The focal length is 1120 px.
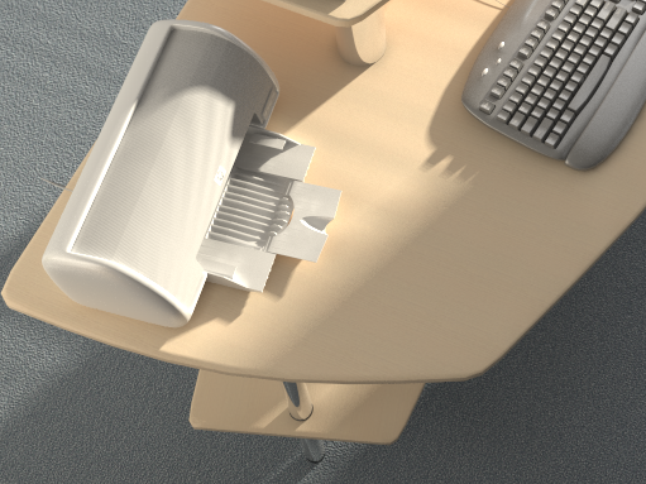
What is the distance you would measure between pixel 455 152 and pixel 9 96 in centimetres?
142

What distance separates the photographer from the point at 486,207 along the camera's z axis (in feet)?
5.59

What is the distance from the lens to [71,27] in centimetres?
287

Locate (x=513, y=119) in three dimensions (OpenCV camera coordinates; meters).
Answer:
(0.30, -0.19, 1.74)

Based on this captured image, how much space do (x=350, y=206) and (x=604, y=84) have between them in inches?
17.8

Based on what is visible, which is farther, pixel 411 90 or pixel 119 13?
pixel 119 13

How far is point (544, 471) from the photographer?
224 centimetres

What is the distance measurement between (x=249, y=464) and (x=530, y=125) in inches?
38.5

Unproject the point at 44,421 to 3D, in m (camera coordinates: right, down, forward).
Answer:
(-0.58, 0.38, 2.39)

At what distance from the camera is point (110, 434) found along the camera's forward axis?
7.76 feet

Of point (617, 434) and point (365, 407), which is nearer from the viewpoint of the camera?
point (365, 407)

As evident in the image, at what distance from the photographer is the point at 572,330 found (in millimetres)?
2376

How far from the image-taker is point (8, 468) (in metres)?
2.35

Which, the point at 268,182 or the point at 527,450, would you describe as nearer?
the point at 268,182

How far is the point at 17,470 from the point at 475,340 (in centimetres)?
117

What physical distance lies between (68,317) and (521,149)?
0.73 meters

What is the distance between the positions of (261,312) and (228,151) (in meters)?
0.24

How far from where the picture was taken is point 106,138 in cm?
164

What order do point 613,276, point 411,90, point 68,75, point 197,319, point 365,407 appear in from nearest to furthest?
point 197,319, point 411,90, point 365,407, point 613,276, point 68,75

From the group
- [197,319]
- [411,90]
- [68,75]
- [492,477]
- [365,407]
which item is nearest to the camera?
[197,319]

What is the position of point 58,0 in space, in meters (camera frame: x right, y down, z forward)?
(-0.66, -0.60, 2.91)

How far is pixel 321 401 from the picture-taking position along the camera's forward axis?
206cm

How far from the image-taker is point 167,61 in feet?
5.56
